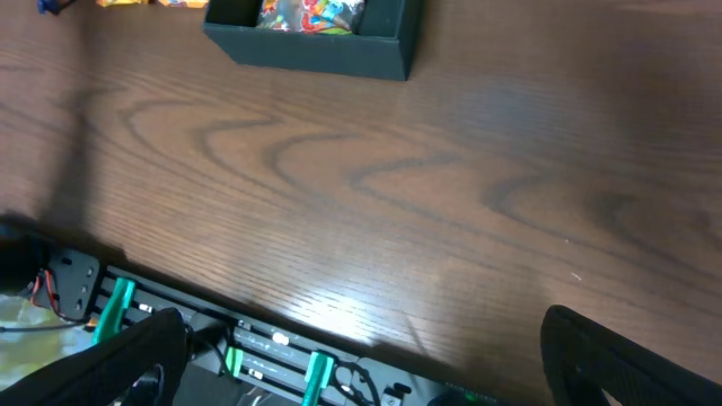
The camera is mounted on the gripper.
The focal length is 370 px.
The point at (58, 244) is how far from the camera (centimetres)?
41.5 cm
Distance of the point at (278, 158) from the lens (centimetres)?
40.3 cm
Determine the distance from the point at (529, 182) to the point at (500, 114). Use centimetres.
7.3 cm
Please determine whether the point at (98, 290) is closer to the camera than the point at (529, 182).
No
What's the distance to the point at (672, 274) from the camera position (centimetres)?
31.1 cm
